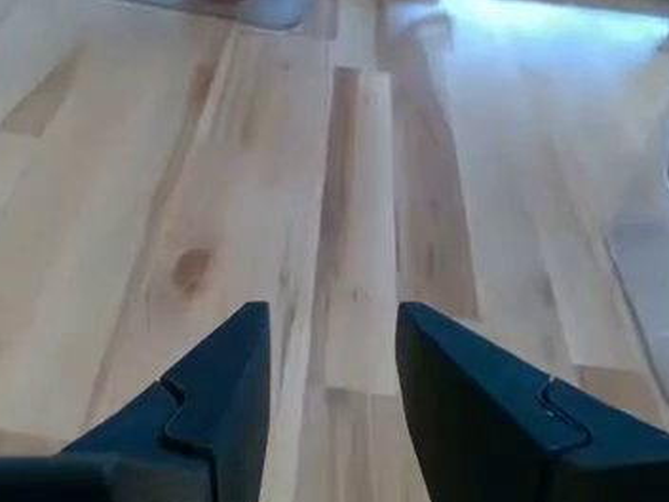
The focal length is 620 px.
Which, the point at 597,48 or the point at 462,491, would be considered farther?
the point at 597,48

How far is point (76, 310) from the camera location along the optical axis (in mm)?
294

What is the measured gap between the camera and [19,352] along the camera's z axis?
275 mm

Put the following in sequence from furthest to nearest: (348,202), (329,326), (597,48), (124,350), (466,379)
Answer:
(597,48) → (348,202) → (329,326) → (124,350) → (466,379)

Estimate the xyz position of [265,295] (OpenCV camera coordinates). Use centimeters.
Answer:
(-3.6, 2.3, 31.8)

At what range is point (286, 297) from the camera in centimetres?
31.9

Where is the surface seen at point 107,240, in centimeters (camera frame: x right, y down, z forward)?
(-12.3, -0.6, 32.7)

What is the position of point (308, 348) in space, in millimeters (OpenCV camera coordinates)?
(-13, 47, 301)

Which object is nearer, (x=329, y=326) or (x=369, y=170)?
(x=329, y=326)

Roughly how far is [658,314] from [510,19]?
33.7cm

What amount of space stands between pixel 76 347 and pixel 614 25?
1.825 feet

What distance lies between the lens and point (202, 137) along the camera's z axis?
0.396 metres

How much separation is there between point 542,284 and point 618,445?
301 mm

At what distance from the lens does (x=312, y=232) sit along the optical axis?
353mm

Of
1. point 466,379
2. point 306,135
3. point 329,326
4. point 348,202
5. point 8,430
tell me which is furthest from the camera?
point 306,135

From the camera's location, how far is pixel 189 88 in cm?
43.2

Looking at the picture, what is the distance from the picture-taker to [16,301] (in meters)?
0.292

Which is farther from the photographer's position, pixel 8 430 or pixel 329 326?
pixel 329 326

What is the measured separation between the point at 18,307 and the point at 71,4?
0.311 meters

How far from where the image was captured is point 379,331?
314 mm

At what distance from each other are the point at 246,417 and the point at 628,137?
46.4 cm

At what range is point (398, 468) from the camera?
0.268 metres

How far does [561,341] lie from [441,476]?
25.9 centimetres
